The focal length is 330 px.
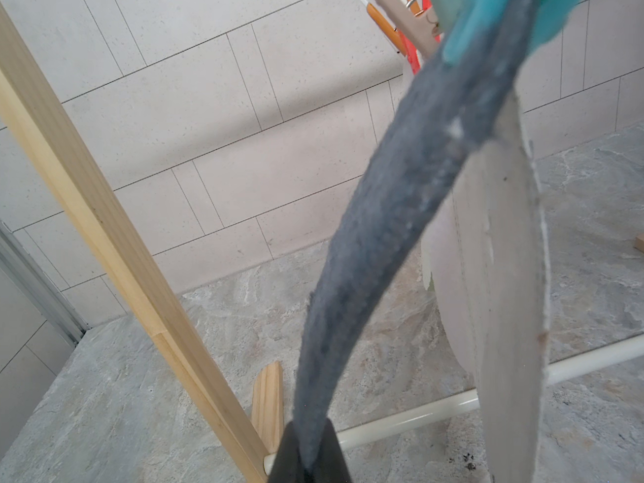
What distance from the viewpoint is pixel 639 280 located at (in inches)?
12.51

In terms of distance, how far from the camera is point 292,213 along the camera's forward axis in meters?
0.58

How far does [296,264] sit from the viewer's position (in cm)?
53.3

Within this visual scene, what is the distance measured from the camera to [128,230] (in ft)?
0.60

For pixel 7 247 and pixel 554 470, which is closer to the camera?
pixel 554 470

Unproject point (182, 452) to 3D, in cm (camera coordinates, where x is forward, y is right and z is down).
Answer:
(32.0, -13.8, 19.5)

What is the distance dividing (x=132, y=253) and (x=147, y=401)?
29.4 centimetres

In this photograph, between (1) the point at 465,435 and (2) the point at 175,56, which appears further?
(2) the point at 175,56

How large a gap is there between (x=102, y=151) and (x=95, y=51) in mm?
129

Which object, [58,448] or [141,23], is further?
[141,23]

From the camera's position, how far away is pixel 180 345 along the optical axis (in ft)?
0.65

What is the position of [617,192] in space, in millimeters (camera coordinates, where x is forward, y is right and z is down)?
(428, 370, -57)

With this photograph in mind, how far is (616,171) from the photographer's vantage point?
0.46m

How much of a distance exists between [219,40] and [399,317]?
0.42m

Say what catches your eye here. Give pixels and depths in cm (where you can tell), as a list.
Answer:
- low white rod [620, 357]: 26.5 cm
- blue-grey insole [404, 189]

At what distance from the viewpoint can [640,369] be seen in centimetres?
25.6

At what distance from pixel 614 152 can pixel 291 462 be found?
631mm

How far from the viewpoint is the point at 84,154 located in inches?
6.56
